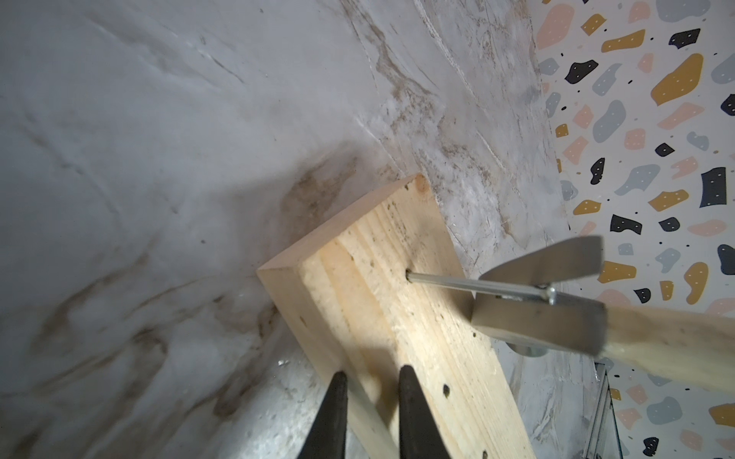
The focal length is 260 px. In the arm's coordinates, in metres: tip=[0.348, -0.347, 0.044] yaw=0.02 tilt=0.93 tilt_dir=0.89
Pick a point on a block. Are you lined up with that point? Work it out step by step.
Block: pixel (368, 322)
Spot straight below the gripper: (363, 385)
Error right in the picture ≈ -0.007 m
Error up in the picture ≈ 0.021 m
Picture right, in the arm's axes = (cos(yaw), sin(yaw)) = (cos(0.02), sin(0.02)) = (1.000, 0.020)
Picture up, in the arm's axes = (-sin(yaw), cos(yaw)) = (-0.020, 1.000)
Move = error right × picture right + error up × picture up = -0.007 × (1.000, 0.020) + 0.021 × (-0.020, 1.000) = (-0.007, 0.021) m
Target = tip + move = (0.348, -0.347) + (-0.007, 0.021) = (0.341, -0.326) m
Length of the move = √((-0.007)² + 0.021²) = 0.022 m
Lined up (within 0.02 m)? 0.022 ≥ 0.02, so no
